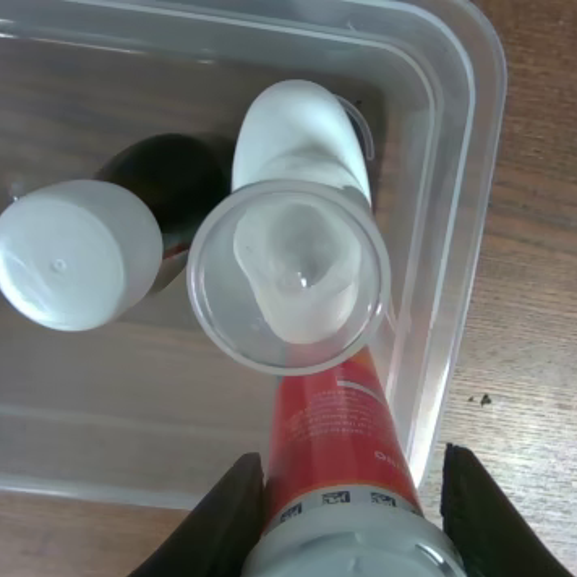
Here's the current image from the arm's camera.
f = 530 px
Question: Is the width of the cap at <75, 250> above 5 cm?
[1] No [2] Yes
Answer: [1]

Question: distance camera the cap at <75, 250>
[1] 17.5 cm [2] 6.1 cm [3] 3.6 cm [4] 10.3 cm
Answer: [4]

